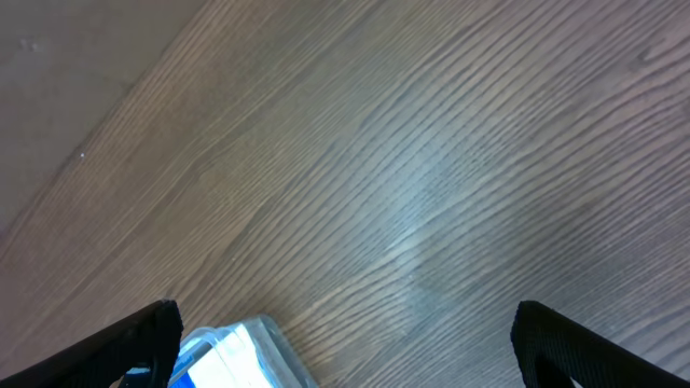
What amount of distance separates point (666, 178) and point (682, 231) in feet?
0.137

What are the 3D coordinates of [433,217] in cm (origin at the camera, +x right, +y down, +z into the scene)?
(8.6, 2.3, 32.8)

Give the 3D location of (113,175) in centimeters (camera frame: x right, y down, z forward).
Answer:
(-30.8, -2.4, 46.8)

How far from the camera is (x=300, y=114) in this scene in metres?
0.381

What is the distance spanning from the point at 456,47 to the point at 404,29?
0.181 ft

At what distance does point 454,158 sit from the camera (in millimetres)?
325

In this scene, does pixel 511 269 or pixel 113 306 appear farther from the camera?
pixel 113 306

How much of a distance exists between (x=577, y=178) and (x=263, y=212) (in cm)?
30.3

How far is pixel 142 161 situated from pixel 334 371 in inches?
13.78

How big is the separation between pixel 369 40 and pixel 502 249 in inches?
9.51

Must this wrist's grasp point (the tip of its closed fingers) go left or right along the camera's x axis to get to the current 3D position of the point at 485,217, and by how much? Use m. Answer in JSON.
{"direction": "right", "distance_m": 0.129}

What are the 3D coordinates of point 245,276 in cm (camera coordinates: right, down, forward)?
(-10.9, 9.4, 39.3)

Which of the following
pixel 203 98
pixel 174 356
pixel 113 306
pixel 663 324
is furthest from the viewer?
pixel 113 306

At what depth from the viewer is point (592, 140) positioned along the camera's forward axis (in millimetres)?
290

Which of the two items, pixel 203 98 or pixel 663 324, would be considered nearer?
pixel 663 324

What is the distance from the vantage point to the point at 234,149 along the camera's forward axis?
0.406 m

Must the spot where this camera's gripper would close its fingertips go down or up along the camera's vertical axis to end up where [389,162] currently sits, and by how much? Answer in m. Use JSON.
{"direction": "up", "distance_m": 0.065}

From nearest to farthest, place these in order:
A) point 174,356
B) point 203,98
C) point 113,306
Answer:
point 174,356, point 203,98, point 113,306

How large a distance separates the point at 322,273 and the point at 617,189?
271mm

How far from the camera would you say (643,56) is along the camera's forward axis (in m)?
0.281

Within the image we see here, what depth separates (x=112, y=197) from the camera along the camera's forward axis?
0.467 metres

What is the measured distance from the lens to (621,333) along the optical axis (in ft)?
0.906

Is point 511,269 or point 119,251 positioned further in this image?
point 119,251

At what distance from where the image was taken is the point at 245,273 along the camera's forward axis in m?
0.393

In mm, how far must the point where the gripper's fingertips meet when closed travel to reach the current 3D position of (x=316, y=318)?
285

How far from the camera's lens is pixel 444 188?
326 millimetres

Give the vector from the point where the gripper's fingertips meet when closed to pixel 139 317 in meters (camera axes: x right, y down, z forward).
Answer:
(-0.047, -0.006, -0.014)
